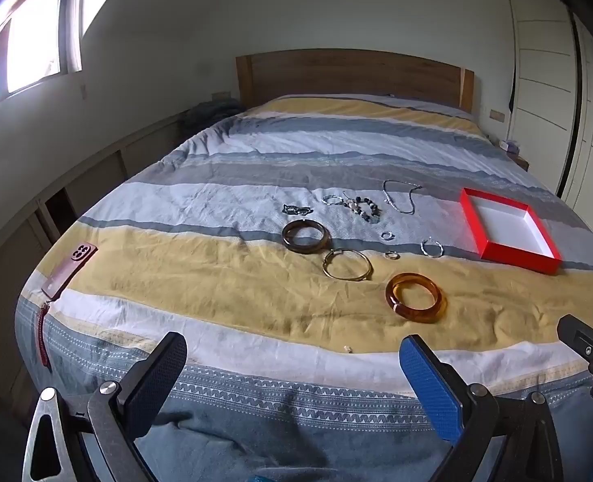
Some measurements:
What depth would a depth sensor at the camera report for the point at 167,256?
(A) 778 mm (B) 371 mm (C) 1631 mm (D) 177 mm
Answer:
B
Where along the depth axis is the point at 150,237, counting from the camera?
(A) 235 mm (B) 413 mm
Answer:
B
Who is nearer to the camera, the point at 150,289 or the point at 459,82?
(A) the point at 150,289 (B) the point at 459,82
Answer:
A
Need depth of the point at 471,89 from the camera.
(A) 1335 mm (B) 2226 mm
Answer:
A
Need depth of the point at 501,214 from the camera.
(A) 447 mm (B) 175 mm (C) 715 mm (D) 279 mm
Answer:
A
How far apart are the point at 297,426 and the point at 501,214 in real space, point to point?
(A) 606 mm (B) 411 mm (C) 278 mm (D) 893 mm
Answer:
A
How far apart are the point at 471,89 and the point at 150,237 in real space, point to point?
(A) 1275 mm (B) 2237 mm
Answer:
B
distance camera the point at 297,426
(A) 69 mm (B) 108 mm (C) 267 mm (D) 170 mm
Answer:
D
